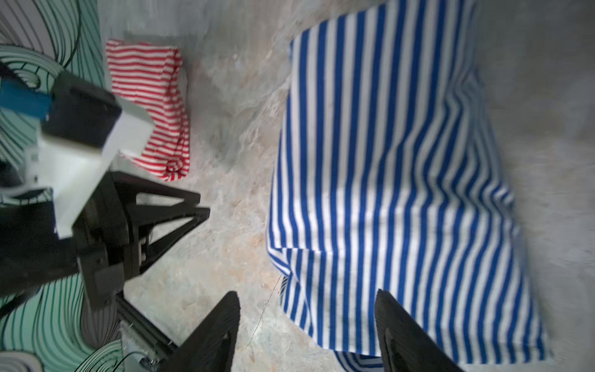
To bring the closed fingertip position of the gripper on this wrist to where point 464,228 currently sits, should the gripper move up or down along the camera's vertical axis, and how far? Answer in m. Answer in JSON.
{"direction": "up", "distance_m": 0.019}

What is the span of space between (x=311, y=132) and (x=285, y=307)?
18.8 centimetres

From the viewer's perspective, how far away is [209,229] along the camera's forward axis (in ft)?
1.077

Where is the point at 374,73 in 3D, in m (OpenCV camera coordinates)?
(0.055, -0.082, 0.168)

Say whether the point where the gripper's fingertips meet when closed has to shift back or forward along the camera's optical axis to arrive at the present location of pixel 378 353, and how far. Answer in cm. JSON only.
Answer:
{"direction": "back", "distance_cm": 3.2}

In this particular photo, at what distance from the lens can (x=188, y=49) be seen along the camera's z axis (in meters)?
0.301

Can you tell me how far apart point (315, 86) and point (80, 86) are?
0.157 metres

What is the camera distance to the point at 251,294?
0.978 ft

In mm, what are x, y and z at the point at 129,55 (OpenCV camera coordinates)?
(-286, -194, 338)

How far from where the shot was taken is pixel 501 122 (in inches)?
5.82

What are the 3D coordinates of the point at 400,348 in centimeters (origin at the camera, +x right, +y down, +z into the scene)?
(2.9, 4.7, 6.3)

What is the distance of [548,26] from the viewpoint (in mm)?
132

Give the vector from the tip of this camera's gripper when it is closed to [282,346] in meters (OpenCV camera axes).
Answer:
(-0.030, 0.154, 0.185)

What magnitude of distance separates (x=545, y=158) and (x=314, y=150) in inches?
6.39

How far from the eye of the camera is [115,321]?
0.564 meters

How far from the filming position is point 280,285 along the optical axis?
268 millimetres

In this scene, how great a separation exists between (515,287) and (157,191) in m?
0.309

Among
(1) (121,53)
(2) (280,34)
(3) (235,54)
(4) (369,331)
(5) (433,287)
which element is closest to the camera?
(4) (369,331)

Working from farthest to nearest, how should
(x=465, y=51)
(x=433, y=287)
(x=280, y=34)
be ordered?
(x=280, y=34), (x=433, y=287), (x=465, y=51)

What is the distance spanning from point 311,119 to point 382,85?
64 millimetres

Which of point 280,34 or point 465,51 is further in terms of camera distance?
point 280,34

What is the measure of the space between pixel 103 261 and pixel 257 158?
0.535 ft

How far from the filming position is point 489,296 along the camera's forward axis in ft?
0.522

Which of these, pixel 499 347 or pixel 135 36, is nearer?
pixel 499 347

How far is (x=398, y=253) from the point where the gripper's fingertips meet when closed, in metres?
0.114

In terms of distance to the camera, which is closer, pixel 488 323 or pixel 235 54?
pixel 488 323

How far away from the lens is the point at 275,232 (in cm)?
22.5
